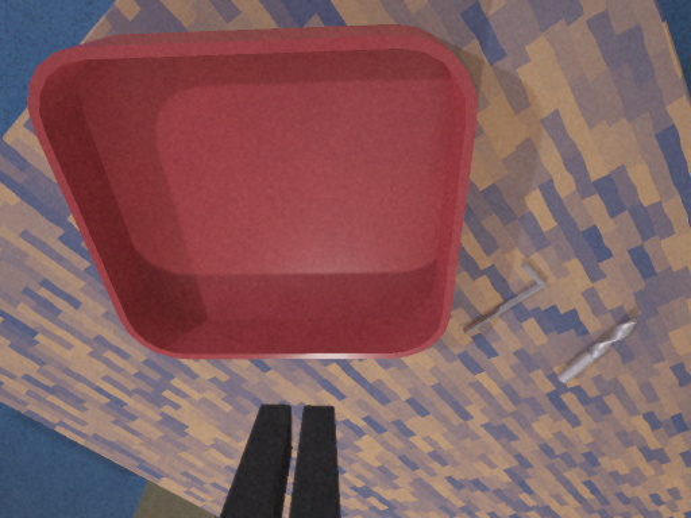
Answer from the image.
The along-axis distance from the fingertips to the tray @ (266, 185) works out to 23.8 centimeters.
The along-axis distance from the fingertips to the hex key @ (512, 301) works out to 25.7 centimeters.
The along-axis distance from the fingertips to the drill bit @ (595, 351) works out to 26.6 centimeters.
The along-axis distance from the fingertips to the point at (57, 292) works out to 27.1 centimeters.
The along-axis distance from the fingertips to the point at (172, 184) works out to 24.0 centimeters.
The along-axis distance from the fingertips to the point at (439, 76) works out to 21.8 centimeters.
